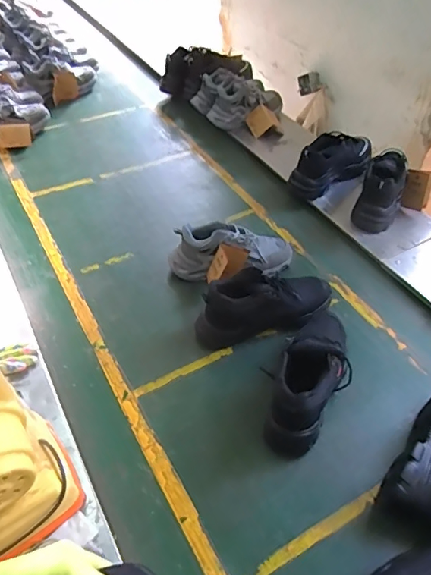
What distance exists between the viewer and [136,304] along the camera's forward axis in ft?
3.511

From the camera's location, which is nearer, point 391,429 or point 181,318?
point 391,429

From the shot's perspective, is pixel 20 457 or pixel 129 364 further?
pixel 129 364

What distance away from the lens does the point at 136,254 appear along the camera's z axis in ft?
3.822

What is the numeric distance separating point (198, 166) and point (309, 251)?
47.6cm

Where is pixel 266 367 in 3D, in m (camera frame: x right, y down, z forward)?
(0.101, 0.158, 0.906)

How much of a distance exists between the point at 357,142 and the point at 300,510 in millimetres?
1017

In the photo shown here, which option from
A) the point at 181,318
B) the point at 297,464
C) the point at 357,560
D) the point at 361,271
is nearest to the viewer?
the point at 357,560

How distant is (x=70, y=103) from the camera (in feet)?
5.598

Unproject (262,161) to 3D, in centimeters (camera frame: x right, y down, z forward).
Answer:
(14.4, -38.6, 141.5)

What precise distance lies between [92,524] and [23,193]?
3.142 feet

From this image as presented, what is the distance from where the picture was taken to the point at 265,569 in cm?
69.6

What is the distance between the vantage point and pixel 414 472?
0.709m

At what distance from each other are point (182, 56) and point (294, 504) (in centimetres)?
150.0

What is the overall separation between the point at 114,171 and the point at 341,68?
3.008ft

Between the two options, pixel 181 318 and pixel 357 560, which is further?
pixel 181 318

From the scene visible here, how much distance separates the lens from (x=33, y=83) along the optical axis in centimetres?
166.0

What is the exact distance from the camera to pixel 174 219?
1.254 meters

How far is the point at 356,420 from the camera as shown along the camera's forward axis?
88.0 cm

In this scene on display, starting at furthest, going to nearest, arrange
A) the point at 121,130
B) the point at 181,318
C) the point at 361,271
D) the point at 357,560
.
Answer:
1. the point at 121,130
2. the point at 361,271
3. the point at 181,318
4. the point at 357,560

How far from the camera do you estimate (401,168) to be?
1179 millimetres

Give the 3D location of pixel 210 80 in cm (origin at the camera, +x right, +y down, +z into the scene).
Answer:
(-1.6, -69.0, 153.1)

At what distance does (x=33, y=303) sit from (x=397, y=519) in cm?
82.8
